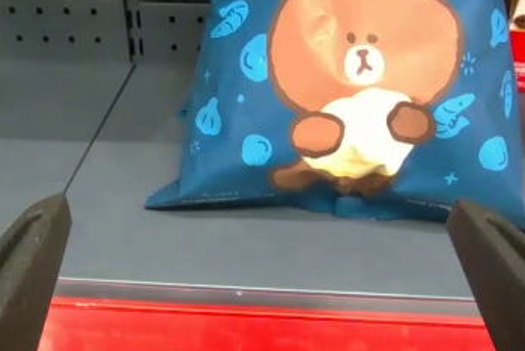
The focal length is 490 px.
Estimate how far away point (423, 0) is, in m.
0.229
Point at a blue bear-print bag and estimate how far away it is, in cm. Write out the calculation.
Location: (355, 121)
Edges: (196, 74), (516, 94)
Span in pixels = √((516 - 196)² + (94 - 74)²) = 321 px
Actual span ≈ 16.3 cm
Distance from the camera = focal length · actual span / span in pixels = 490 · 16.3 / 321 = 24.9 cm
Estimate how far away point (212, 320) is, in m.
0.230
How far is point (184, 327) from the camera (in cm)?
23.1
